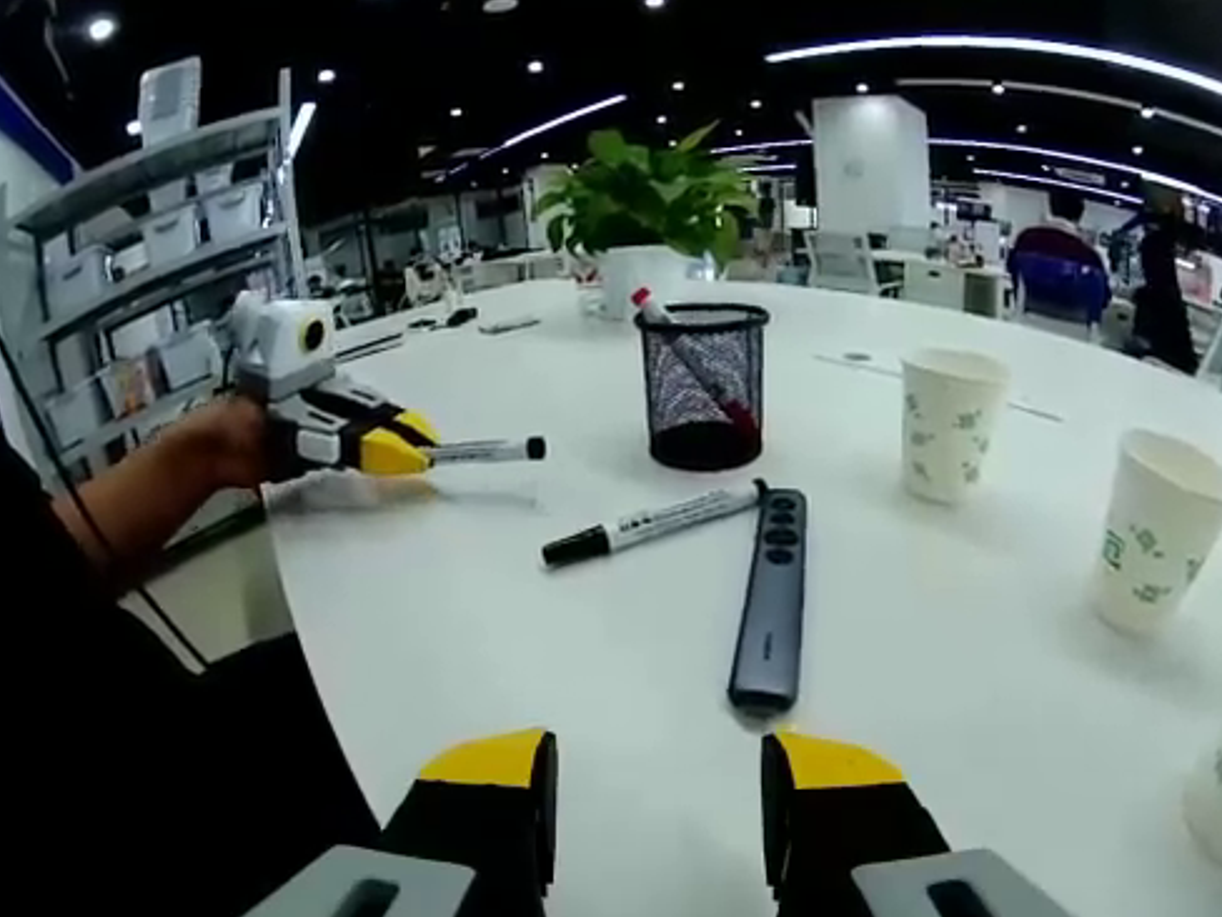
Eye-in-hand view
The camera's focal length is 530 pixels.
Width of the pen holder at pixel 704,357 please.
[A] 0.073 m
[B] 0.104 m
[A] 0.073 m

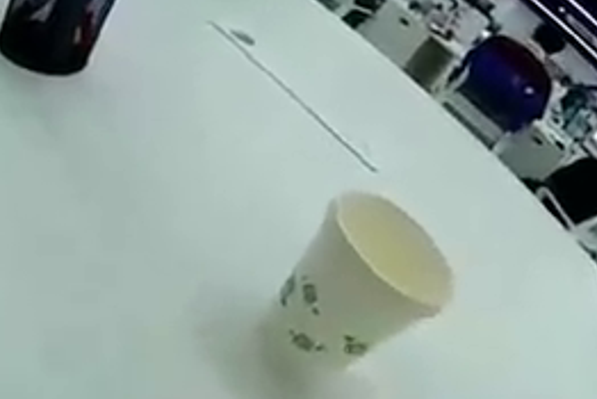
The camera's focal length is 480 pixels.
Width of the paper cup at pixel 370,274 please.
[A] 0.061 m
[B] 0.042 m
[A] 0.061 m

